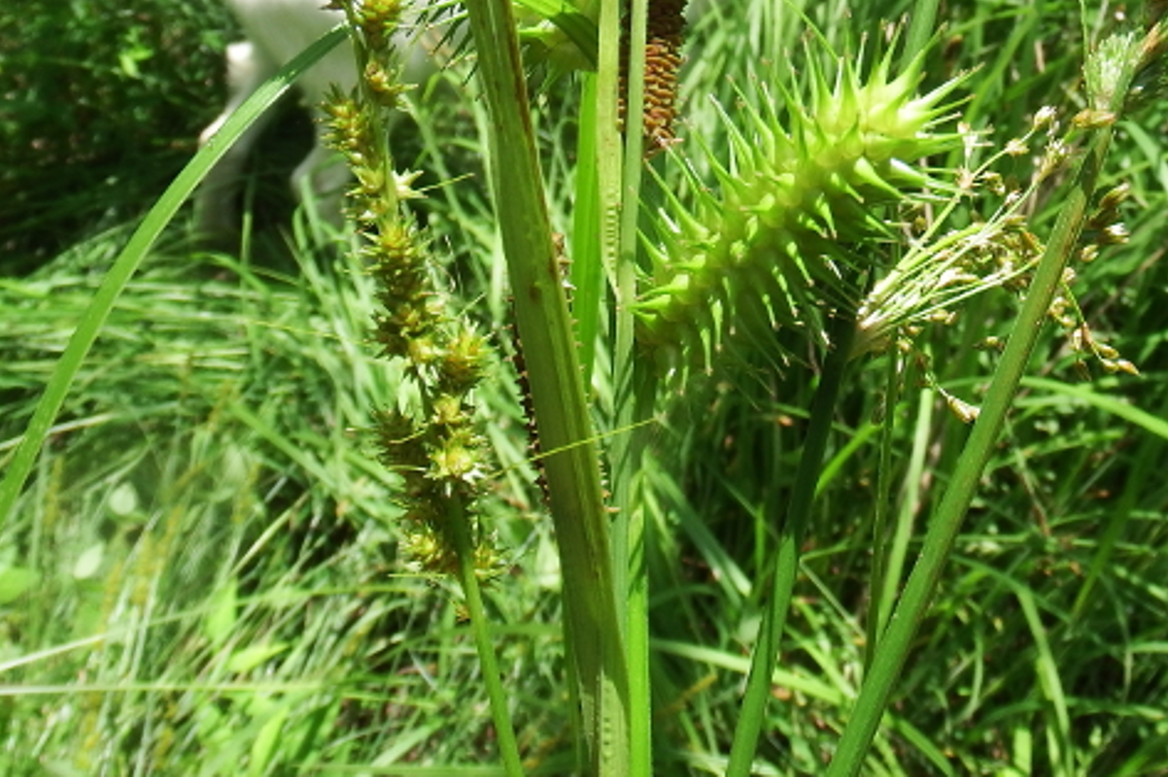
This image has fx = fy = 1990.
Length of the bristly spikelet near (790,211) (longest side)? I need it in centimetres.
Answer: 5.8 centimetres.
What distance is the bristly spikelet near (790,211) from the camera at? I need it in centimetres.
Answer: 28.1 centimetres.
